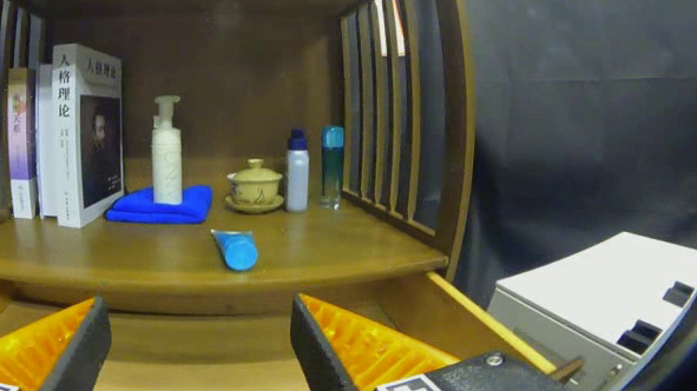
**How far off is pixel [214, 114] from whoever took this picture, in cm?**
That's 60.6 cm.

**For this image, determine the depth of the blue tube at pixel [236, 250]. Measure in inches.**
Somewhere near 13.4 in.

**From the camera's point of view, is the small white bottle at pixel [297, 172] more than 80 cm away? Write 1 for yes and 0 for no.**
0

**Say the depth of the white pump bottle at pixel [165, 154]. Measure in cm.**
Somewhere near 49.5 cm.

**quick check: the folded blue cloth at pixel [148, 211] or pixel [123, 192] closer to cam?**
Going with the folded blue cloth at pixel [148, 211].

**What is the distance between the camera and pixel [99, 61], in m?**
Estimated at 0.413 m.

